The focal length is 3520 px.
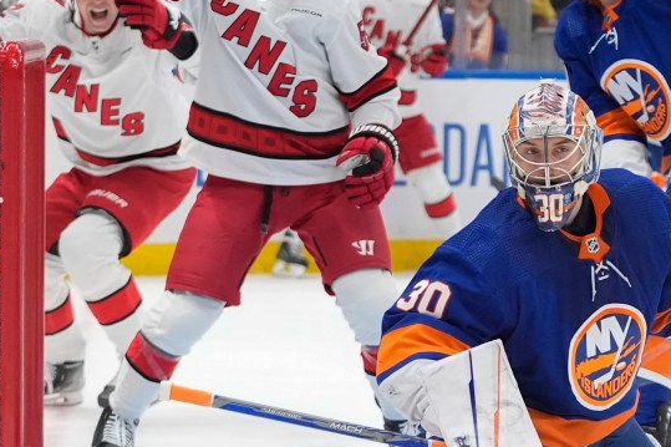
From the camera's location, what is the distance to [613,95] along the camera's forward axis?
7.98m

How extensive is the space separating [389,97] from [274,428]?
1463 mm

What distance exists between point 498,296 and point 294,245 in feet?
27.9

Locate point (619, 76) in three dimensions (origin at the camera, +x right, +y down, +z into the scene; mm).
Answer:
(637, -330, 7887)

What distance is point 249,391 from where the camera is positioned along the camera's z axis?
31.3 feet

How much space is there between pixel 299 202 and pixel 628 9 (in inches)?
36.8

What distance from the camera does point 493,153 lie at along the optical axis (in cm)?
1407

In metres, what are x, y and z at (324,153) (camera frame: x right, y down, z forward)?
(-0.02, -0.15, 7.41)

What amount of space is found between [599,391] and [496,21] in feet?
28.9

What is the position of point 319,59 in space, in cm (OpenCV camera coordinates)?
(-3, -34, 737)

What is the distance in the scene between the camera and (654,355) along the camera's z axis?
733 cm

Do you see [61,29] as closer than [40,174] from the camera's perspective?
No

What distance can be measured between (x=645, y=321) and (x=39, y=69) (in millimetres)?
2219

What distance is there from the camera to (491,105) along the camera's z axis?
1409cm

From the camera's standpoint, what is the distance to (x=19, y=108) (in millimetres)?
5947

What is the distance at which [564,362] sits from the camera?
18.2 feet

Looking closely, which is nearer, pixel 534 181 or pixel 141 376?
pixel 534 181

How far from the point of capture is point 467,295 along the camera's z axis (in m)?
5.42

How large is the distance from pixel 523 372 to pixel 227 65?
188 centimetres

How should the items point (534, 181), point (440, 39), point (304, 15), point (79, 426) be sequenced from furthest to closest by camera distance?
point (440, 39) → point (79, 426) → point (304, 15) → point (534, 181)

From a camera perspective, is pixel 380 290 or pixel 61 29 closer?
pixel 380 290

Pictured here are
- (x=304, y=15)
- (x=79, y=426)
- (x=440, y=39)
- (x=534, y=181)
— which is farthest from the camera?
(x=440, y=39)

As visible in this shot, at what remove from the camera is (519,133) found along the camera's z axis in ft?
18.0
